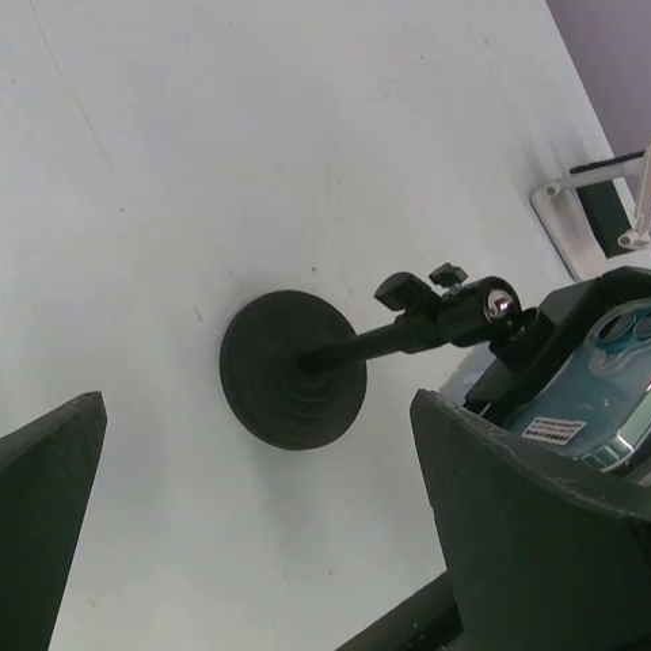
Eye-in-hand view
1. If you cut the photo in half but wanted to keep the phone, which half would you keep, left or right?
right
2. To remove the phone from the shot by discarding one half, left or right, which half goes?
right
